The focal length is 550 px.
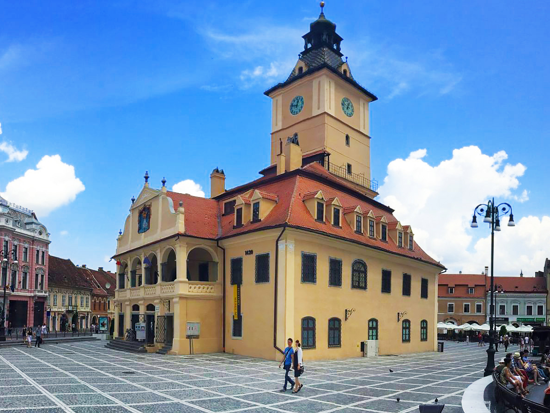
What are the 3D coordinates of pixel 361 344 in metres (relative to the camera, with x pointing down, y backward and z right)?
(8.74, -34.62, 5.51)

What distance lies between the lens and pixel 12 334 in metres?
57.9

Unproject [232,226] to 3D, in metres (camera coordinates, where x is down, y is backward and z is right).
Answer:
(1.28, -35.77, -2.76)

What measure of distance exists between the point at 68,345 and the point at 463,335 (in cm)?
4711

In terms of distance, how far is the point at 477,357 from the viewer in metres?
39.0

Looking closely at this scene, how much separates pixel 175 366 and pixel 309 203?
1222cm

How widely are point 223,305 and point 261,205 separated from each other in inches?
269

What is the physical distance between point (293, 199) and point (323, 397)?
16.2m

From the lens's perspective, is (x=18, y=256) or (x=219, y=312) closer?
(x=219, y=312)

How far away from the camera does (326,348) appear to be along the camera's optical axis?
3153 cm

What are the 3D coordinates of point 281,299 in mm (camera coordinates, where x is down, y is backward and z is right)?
(5012, -29584, 337)

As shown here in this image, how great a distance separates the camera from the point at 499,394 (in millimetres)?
12831

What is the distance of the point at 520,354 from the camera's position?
2382 cm

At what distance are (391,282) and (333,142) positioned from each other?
13917 mm

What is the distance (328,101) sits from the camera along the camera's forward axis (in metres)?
46.6

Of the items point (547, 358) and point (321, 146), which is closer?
point (547, 358)

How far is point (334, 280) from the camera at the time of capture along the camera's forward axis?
3277cm

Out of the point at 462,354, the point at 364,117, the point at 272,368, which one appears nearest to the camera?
the point at 272,368

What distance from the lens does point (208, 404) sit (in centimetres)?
1620

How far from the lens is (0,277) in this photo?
62893 millimetres

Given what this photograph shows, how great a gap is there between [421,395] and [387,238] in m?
22.1

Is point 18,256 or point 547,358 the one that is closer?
point 547,358

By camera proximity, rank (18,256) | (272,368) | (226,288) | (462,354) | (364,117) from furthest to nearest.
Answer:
(18,256) > (364,117) > (462,354) > (226,288) > (272,368)
